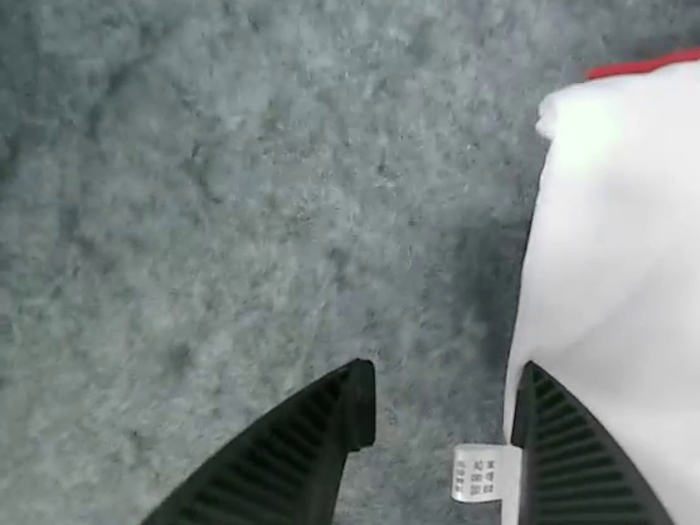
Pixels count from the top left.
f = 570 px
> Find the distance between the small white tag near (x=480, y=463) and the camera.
17.3 centimetres
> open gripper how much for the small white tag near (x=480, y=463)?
1.6 centimetres
